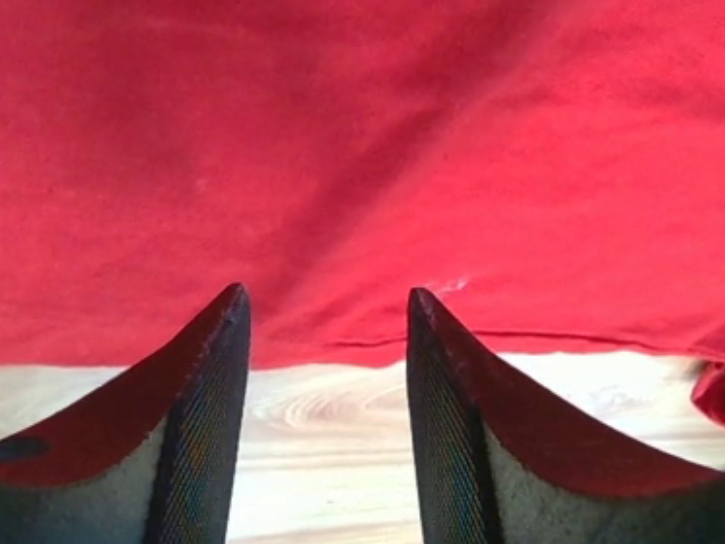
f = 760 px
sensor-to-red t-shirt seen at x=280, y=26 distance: 13.1 cm
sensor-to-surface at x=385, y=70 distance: 14.6 cm
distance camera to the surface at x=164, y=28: 12.6 cm
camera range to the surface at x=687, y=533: 4.3 cm
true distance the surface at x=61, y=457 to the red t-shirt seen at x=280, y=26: 8.7 cm
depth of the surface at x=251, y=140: 15.2 cm
